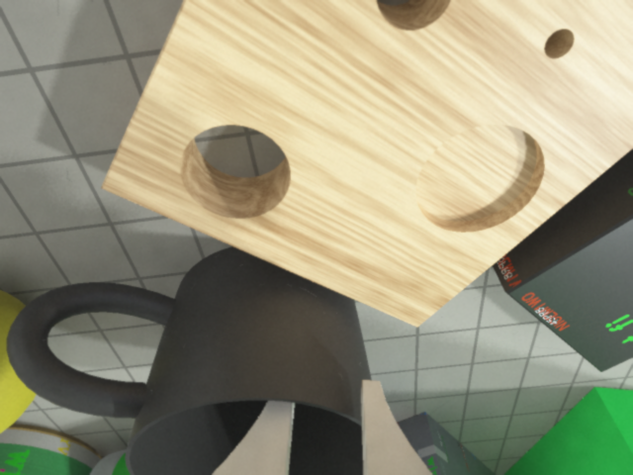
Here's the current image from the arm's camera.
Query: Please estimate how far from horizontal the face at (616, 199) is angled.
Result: approx. 90°
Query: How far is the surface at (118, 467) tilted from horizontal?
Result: approx. 78°
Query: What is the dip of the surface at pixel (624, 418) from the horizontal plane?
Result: approx. 90°
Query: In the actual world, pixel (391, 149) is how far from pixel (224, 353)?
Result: approx. 3 inches
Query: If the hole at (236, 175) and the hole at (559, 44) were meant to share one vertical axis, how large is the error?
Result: approx. 3 inches
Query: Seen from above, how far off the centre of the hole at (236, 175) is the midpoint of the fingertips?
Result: approx. 2 inches
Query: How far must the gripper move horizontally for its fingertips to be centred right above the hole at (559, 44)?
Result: approx. 4 inches
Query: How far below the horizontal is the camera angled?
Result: approx. 50°
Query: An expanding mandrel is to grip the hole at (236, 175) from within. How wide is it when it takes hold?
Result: approx. 1 inch
